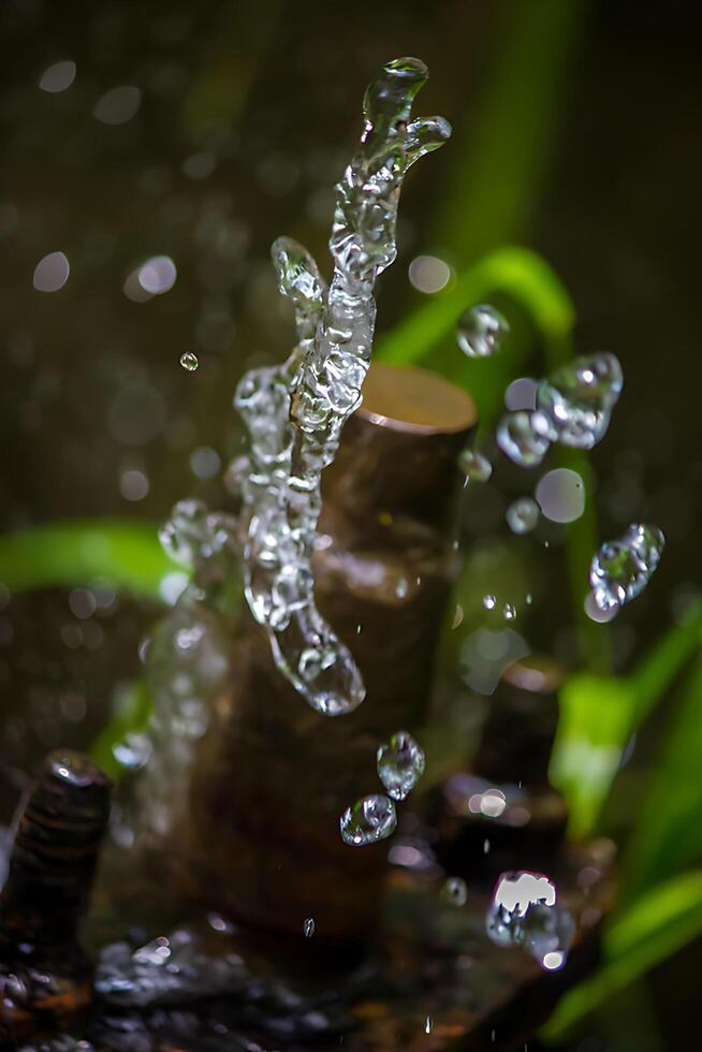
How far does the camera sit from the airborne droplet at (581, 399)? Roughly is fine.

37 cm, roughly.

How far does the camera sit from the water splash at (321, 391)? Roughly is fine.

32 cm, roughly.

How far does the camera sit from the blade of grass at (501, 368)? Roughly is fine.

43 cm, roughly.

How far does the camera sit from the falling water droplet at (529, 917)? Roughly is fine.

37 cm, roughly.

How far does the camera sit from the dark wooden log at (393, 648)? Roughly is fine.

34 cm, roughly.

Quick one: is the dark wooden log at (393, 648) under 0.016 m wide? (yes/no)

No

